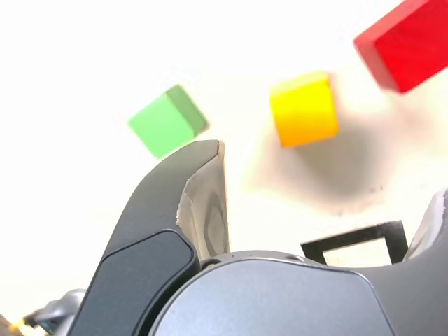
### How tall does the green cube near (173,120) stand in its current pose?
1.6 in

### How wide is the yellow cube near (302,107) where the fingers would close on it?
1.5 in

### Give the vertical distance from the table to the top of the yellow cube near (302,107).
1.7 in

